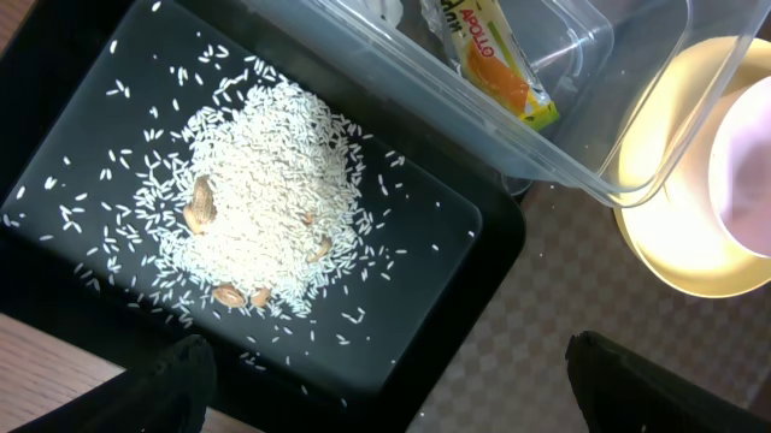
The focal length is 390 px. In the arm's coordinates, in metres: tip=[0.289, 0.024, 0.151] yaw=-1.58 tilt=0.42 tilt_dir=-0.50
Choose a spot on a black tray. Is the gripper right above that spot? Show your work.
Black tray: pixel (63, 40)
Going straight down, the gripper lands at: (335, 248)
Gap right in the picture ~ -0.140 m
Gap up in the picture ~ 0.114 m
Picture right, in the arm's axes = (cos(yaw), sin(yaw)) = (cos(-1.58), sin(-1.58)) = (-0.009, -1.000)
Picture up, in the arm's axes = (-sin(yaw), cos(yaw)) = (1.000, -0.009)
Move = gap right * picture right + gap up * picture up = -0.140 * (-0.009, -1.000) + 0.114 * (1.000, -0.009) = (0.115, 0.139) m
Target = tip + move = (0.289, 0.024) + (0.115, 0.139) = (0.404, 0.163) m
Length of the move = sqrt(0.115**2 + 0.139**2) = 0.180 m
Lined up (within 0.02 m)? 0.180 >= 0.02, so no
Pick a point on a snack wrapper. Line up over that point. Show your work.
Snack wrapper: pixel (480, 41)
Going straight down, the gripper lands at: (335, 248)
Gap right in the picture ~ 0.087 m
Gap up in the picture ~ 0.130 m
Picture right, in the arm's axes = (cos(yaw), sin(yaw)) = (cos(-1.58), sin(-1.58)) = (-0.009, -1.000)
Picture up, in the arm's axes = (-sin(yaw), cos(yaw)) = (1.000, -0.009)
Move = gap right * picture right + gap up * picture up = 0.087 * (-0.009, -1.000) + 0.130 * (1.000, -0.009) = (0.129, -0.088) m
Target = tip + move = (0.289, 0.024) + (0.129, -0.088) = (0.418, -0.064) m
Length of the move = sqrt(0.129**2 + (-0.088)**2) = 0.156 m
Lined up before moving (within 0.02 m)? 0.156 >= 0.02, so no
